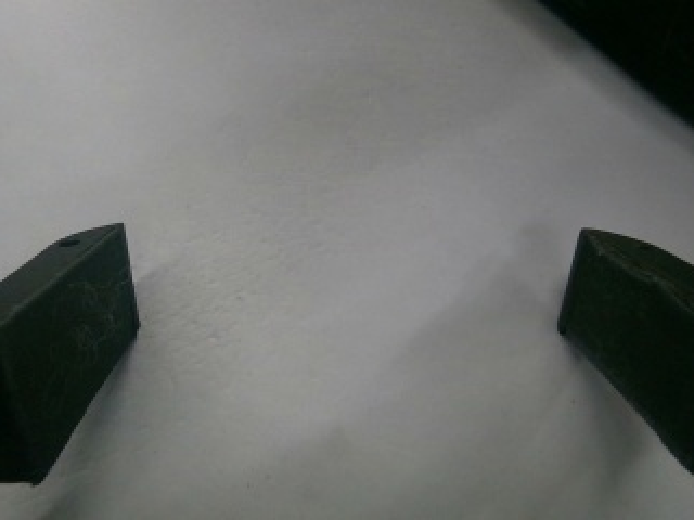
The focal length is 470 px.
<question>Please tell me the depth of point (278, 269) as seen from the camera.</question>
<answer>0.104 m</answer>
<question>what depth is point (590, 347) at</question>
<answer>0.085 m</answer>
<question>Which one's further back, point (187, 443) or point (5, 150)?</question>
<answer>Point (5, 150)</answer>
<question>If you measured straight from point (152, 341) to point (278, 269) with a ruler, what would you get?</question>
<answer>0.030 m</answer>
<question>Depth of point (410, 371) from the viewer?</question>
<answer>0.097 m</answer>
